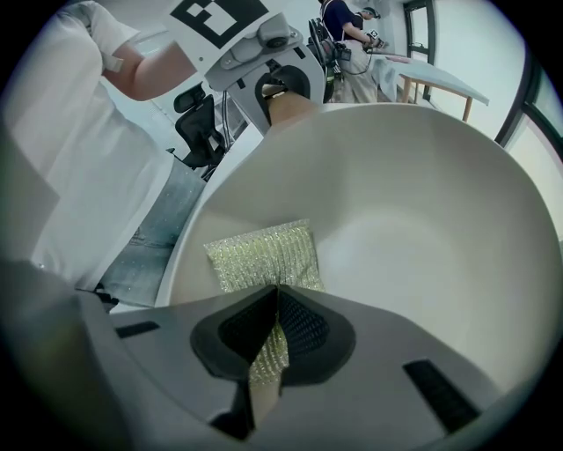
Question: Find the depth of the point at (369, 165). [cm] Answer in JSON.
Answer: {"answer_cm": 12.2}

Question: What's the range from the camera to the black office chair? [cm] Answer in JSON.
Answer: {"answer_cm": 91.2}

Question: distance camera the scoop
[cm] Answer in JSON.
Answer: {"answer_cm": null}

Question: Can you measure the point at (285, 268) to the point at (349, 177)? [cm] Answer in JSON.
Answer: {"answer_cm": 11.7}

